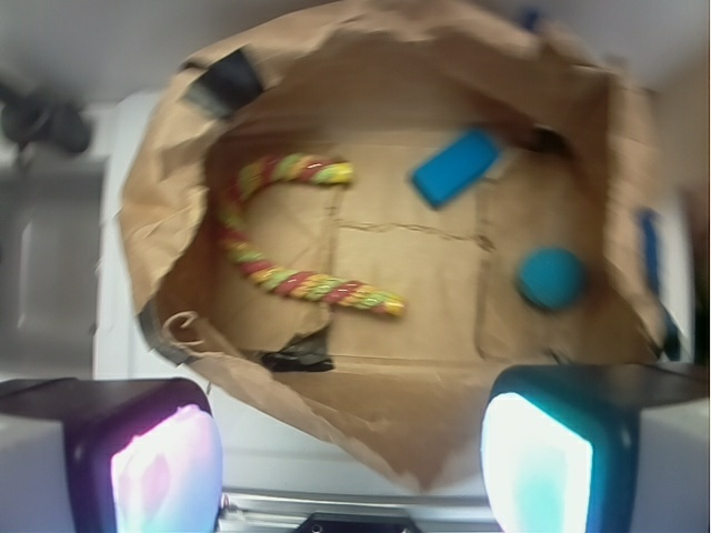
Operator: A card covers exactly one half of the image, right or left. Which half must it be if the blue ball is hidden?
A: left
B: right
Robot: B
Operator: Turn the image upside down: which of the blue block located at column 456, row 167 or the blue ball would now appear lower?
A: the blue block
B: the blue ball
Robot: A
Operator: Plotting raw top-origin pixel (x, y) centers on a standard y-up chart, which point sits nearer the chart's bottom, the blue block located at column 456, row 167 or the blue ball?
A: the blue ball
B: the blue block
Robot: B
